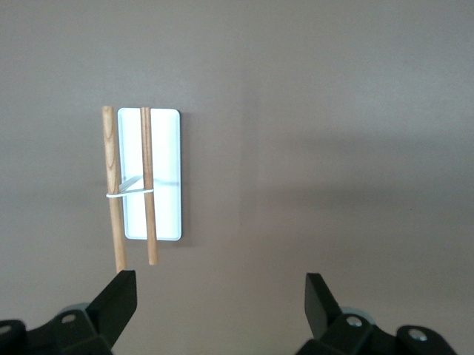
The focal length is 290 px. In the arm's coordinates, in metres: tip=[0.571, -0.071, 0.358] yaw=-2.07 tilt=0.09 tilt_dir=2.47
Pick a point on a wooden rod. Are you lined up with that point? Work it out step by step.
Wooden rod: pixel (109, 122)
Where the gripper would land: (236, 179)
Gap right in the picture ≈ -0.162 m
Gap up in the picture ≈ 0.103 m
Picture right, in the arm's axes = (cos(yaw), sin(yaw)) = (cos(-2.07), sin(-2.07)) = (-0.479, -0.878)
Picture up, in the arm's axes = (-sin(yaw), cos(yaw)) = (0.878, -0.479)
Move = gap right * picture right + gap up * picture up = -0.162 * (-0.479, -0.878) + 0.103 * (0.878, -0.479) = (0.168, 0.093) m
Goal = tip + move = (0.571, -0.071) + (0.168, 0.093) = (0.739, 0.022) m
Length of the move = sqrt(0.168^2 + 0.093^2) = 0.192 m
Lined up (within 0.02 m)? 0.192 >= 0.02, so no
